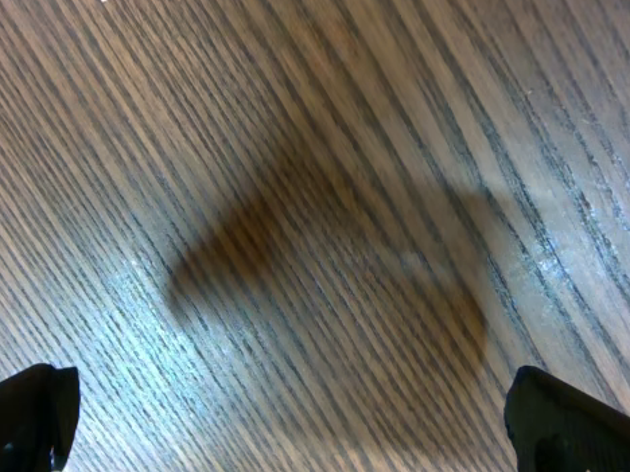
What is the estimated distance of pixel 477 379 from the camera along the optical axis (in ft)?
0.38

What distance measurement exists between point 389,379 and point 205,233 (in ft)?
0.20

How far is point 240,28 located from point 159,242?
5.8cm

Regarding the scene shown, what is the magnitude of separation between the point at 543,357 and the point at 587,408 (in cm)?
3.8

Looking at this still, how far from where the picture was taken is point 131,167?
11.0 cm

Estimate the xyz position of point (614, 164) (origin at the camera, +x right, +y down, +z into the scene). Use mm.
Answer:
(66, -16, 103)

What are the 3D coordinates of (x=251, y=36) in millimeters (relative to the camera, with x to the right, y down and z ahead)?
(-15, -47, 101)

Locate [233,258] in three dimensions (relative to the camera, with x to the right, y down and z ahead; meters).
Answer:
(-0.022, 0.006, 0.114)

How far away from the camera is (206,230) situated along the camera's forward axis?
0.11 m

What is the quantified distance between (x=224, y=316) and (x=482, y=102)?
0.08 m

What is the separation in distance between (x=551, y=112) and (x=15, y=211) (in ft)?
0.46

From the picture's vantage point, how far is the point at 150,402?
0.13 metres

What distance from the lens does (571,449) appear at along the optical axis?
0.258 ft

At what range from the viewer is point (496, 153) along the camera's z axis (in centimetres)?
10.4

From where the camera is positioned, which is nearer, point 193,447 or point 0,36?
point 0,36

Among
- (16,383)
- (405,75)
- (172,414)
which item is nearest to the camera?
(16,383)

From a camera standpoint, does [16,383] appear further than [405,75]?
No

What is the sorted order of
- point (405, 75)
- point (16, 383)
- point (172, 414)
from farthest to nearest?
1. point (172, 414)
2. point (405, 75)
3. point (16, 383)

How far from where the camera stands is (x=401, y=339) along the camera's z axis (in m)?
0.12

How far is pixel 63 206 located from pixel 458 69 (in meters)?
0.11

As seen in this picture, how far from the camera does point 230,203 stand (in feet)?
0.36

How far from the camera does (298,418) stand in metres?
0.12

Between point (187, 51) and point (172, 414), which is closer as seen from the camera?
point (187, 51)
